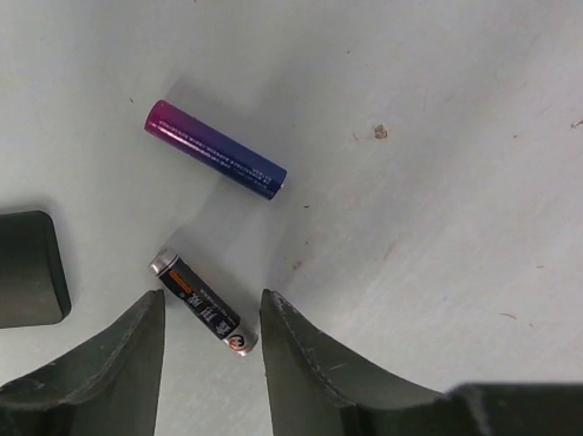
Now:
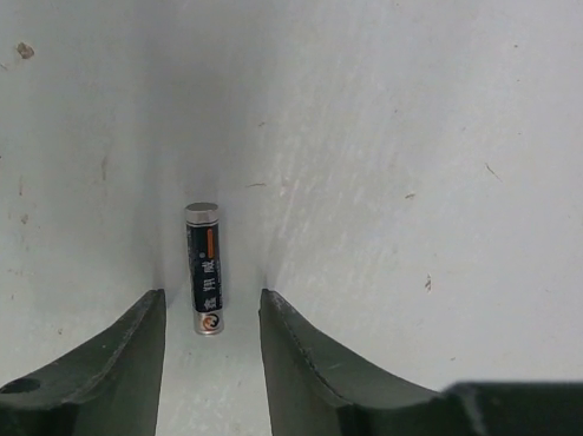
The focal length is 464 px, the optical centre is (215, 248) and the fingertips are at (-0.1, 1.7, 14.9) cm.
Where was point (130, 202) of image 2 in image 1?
[395, 286]
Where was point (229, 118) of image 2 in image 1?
[518, 251]
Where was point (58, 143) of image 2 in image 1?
[363, 215]
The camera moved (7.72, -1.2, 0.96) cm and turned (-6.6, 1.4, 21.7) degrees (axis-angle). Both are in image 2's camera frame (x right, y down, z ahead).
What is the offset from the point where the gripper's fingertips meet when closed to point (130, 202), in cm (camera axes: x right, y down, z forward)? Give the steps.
Match in image 1: (395, 286)
Lens distortion: small
Without the rotation = (395, 286) rotated by (6.6, -1.4, -21.7) degrees = (375, 167)
Shift in x = 375 - 130 = 245 px
Pixels from centre = 375 - 215 = 160 px
Depth = (focal length * move right - pixels from centre * move ahead) / shift = (464 * 7.72 - 160 * 0.96) / 245 = (3582.08 - 153.6) / 245 = 3428.48 / 245 = 14.0 cm
Right of the camera = (x - centre x) * depth / focal length = (130 - 215) * 14.0 / 464 = -2.6 cm
Down from the camera = (y - centre y) * depth / focal length = (202 - 248) * 14.0 / 464 = -1.4 cm
Offset = (right, down, depth) - fingertips = (-2.6, -1.4, 14.0) - (-0.1, 1.7, 14.9) = (-2.5, -3.1, -0.9) cm
Would the fingertips close on that exact spot? no
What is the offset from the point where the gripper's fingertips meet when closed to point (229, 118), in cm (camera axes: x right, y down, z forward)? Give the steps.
Match in image 1: (518, 251)
Lens distortion: small
Without the rotation = (518, 251) rotated by (6.6, -1.4, -21.7) degrees = (478, 88)
Shift in x = 478 - 229 = 249 px
Pixels from centre = 478 - 215 = 263 px
Depth = (focal length * move right - pixels from centre * move ahead) / shift = (464 * 7.72 - 263 * 0.96) / 249 = (3582.08 - 252.48) / 249 = 3329.6 / 249 = 13.4 cm
Right of the camera = (x - centre x) * depth / focal length = (229 - 215) * 13.4 / 464 = 0.4 cm
Down from the camera = (y - centre y) * depth / focal length = (118 - 248) * 13.4 / 464 = -3.8 cm
Offset = (right, down, depth) - fingertips = (0.4, -3.8, 13.4) - (-0.1, 1.7, 14.9) = (0.5, -5.5, -1.5) cm
Would the fingertips close on that exact spot? no
